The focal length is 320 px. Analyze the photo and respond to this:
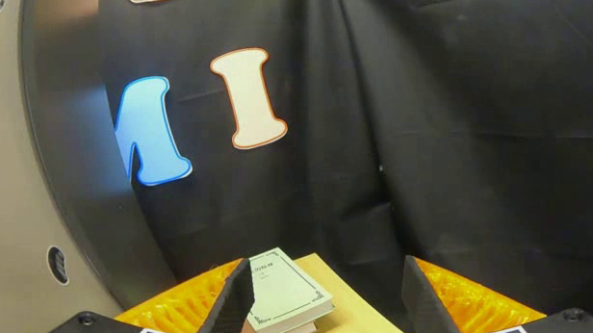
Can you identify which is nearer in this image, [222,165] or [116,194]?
[116,194]

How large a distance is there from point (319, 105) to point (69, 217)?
75.5cm

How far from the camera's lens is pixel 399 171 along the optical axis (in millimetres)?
802

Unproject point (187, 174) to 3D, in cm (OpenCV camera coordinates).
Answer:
(-28.6, 2.9, 77.0)

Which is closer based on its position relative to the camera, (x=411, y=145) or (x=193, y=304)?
(x=193, y=304)

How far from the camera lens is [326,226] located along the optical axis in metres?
0.974

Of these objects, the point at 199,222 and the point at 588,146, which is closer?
the point at 588,146

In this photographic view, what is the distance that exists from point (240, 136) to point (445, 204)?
1.933 feet

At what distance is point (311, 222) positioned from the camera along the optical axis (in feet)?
3.217

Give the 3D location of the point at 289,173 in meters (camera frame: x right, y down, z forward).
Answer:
(-0.022, 0.025, 0.925)

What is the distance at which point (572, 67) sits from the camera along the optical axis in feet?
1.379

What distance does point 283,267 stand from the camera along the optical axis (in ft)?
2.080

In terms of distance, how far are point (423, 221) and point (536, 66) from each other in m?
0.536

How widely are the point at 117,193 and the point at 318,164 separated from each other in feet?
1.988

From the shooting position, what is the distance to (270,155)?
35.05 inches

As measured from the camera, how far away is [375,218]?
92.6 cm

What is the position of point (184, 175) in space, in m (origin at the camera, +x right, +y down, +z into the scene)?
(-0.293, 0.032, 0.768)

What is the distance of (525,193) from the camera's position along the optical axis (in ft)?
1.857

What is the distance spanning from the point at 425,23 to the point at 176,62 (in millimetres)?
665

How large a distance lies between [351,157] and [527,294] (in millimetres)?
698

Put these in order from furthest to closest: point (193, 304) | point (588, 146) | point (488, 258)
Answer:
point (488, 258)
point (588, 146)
point (193, 304)

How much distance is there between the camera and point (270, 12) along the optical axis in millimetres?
838

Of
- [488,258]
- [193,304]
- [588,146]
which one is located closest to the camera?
[193,304]
